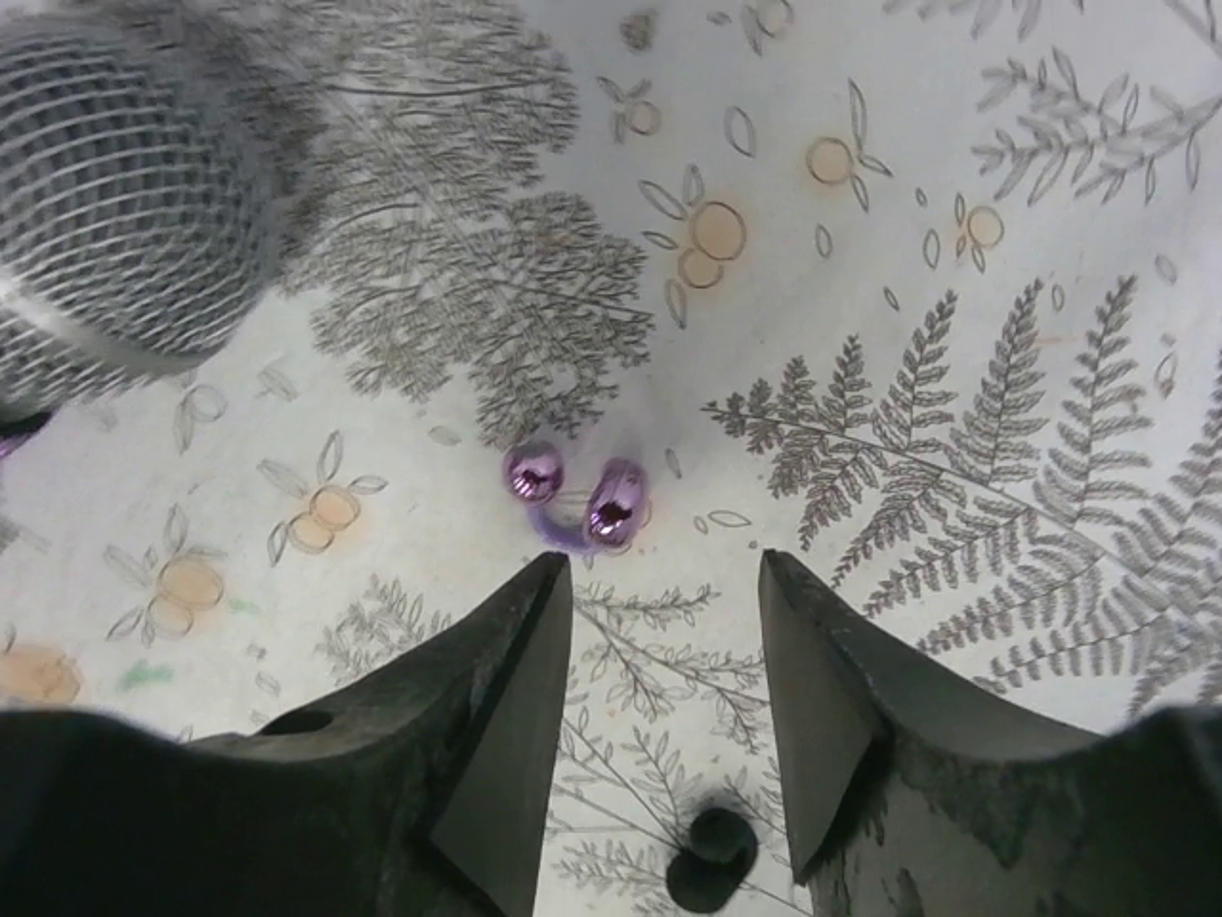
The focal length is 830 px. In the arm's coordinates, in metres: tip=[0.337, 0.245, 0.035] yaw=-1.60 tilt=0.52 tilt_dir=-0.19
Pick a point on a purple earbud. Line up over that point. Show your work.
Purple earbud: at (615, 505)
Spot straight below the gripper: (653, 509)
Gap right in the image ≈ -0.008 m
Gap up in the image ≈ 0.006 m
Image right, in the arm's axes = (cos(yaw), sin(yaw)) = (cos(-1.60), sin(-1.60)) = (-0.029, -1.000)
Image up, in the arm's axes = (-sin(yaw), cos(yaw)) = (1.000, -0.029)
Move = gap right × image right + gap up × image up = -0.008 × (-0.029, -1.000) + 0.006 × (1.000, -0.029) = (0.006, 0.008) m
Target = tip + move = (0.337, 0.245) + (0.006, 0.008) = (0.343, 0.253) m
Length of the move = √(0.006² + 0.008²) = 0.010 m
Lined up already (within 0.02 m)? 0.010 < 0.02, so yes
